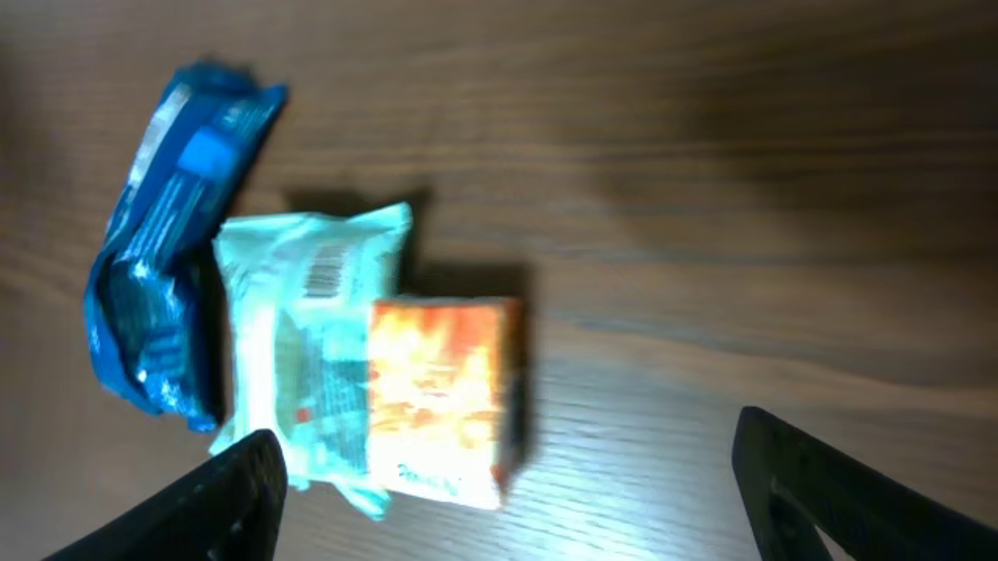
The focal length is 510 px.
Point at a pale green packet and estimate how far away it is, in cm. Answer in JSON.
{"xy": [306, 264], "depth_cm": 18.8}
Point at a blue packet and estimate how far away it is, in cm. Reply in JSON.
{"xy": [215, 111], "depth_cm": 22.3}
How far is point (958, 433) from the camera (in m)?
0.146
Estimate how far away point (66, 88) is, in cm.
29.3
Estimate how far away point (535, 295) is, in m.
0.193
